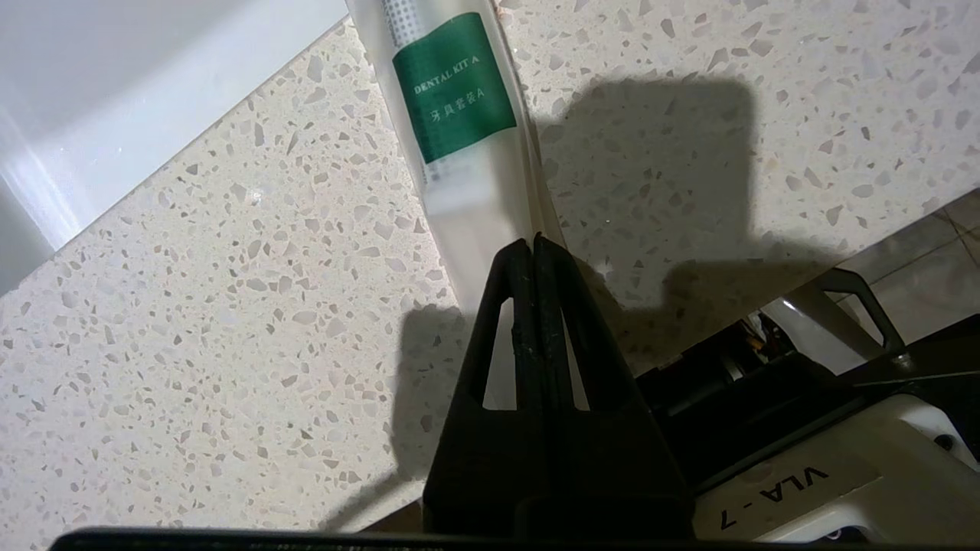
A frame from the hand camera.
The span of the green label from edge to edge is 2.5 cm.
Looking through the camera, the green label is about 12.3 cm away.
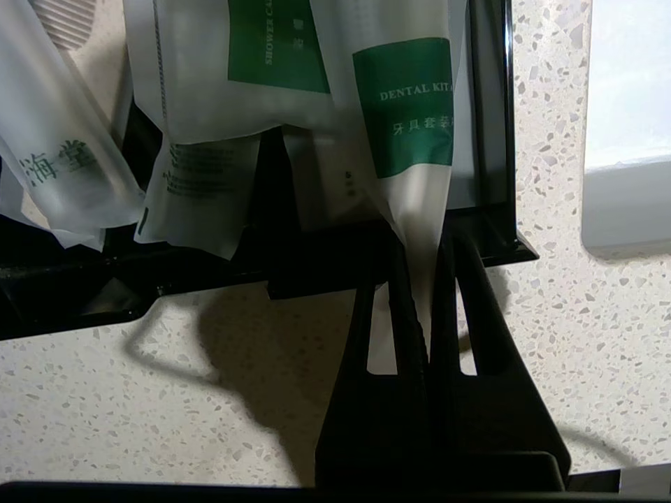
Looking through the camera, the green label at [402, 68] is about 10.0 cm away.
